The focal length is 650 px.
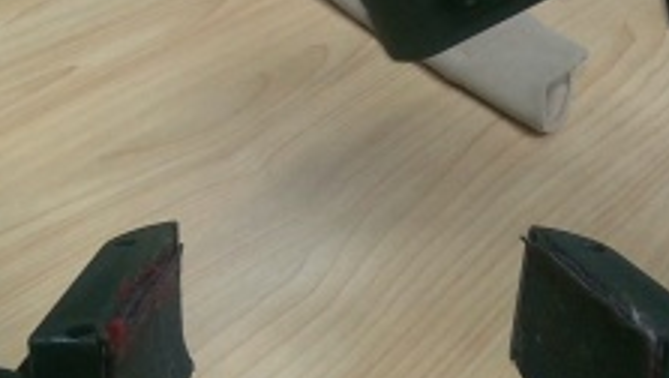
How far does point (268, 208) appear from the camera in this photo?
28.3cm

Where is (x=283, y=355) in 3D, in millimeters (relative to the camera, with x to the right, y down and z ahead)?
(-19, 62, 239)

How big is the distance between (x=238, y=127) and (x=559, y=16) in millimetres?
233

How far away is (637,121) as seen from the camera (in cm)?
37.3

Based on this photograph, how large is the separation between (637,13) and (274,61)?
0.25 meters

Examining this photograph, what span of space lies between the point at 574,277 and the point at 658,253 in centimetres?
25.5

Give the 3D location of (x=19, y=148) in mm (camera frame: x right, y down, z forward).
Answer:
(-138, -18, 278)

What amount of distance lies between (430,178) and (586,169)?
0.09m

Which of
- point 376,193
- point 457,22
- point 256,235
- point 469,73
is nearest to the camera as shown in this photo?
point 457,22

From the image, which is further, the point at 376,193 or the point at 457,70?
the point at 457,70

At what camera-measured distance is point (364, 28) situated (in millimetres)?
383

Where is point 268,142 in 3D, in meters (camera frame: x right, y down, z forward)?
(-0.032, -0.021, 0.309)

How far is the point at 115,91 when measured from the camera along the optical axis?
0.31 meters

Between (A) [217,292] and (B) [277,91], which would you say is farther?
(B) [277,91]

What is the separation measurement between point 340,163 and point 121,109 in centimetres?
10.6

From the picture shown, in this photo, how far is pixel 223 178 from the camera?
28.9 cm

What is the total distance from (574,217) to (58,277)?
0.761ft

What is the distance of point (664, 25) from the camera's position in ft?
1.46

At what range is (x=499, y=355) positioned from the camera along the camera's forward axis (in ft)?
0.84

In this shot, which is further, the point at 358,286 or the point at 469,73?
the point at 469,73

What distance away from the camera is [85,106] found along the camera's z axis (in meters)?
0.30

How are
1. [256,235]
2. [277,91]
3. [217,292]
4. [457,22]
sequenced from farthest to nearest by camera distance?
[277,91] → [256,235] → [217,292] → [457,22]

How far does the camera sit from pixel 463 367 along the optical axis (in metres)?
0.25
